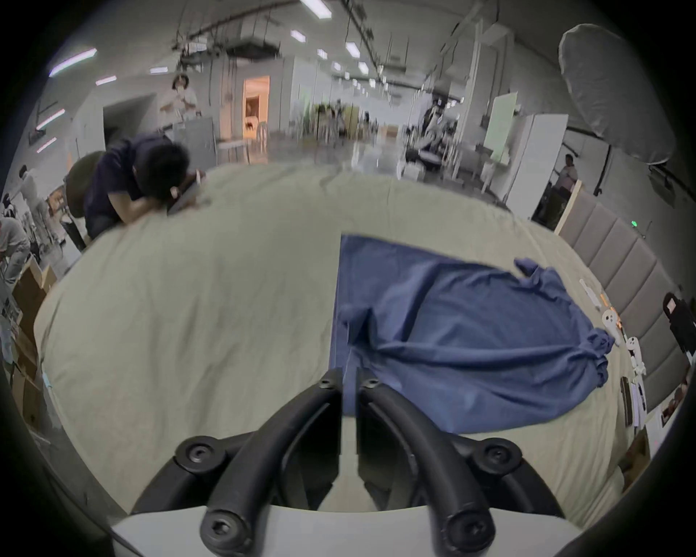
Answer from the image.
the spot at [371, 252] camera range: 0.364 m
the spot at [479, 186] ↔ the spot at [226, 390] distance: 4.769 m
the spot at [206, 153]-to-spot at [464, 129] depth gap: 1.976 m
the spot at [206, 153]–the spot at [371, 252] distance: 2.561 m
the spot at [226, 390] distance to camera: 0.165 m
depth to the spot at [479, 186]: 3.433 m
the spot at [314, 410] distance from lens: 0.070 m
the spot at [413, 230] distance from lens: 0.460 m
